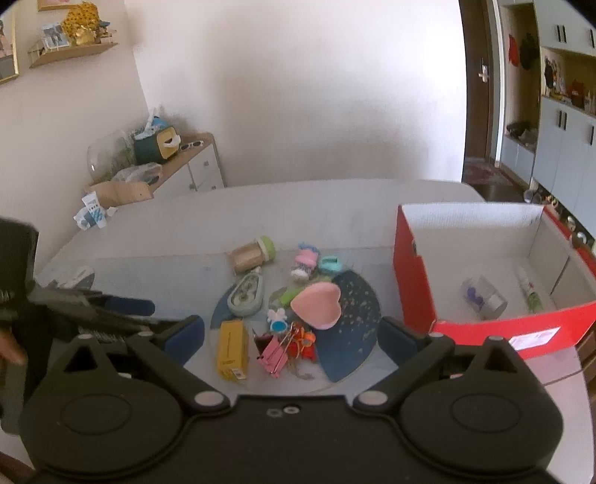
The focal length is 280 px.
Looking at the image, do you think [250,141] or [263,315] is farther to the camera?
[250,141]

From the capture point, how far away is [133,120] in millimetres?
1052

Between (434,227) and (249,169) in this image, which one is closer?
(434,227)

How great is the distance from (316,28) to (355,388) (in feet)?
4.067

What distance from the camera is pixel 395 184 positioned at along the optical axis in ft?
2.035

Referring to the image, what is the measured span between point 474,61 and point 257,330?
300.2 centimetres

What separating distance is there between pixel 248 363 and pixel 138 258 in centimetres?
38.3

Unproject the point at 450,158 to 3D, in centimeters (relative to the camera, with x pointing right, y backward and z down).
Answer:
(77.0, -113.1, -47.3)

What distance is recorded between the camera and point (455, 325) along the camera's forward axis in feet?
0.644

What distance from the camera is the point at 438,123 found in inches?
40.89

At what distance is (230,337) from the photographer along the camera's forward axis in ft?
1.025

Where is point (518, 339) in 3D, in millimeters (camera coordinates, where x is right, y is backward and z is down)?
(226, -199, 83)

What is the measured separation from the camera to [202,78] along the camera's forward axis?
3.449 feet

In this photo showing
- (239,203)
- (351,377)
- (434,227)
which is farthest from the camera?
(239,203)

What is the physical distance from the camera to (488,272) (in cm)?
35.1

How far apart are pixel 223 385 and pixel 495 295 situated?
35.0cm

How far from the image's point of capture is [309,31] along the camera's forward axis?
877 millimetres

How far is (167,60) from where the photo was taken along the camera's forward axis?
0.989 metres

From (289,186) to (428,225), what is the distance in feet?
1.318

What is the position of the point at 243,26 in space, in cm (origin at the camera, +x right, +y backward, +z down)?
(-20.7, -88.2, -98.7)

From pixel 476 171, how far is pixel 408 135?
1676 mm

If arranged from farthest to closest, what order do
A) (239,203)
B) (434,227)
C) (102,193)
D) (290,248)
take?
(102,193), (239,203), (290,248), (434,227)
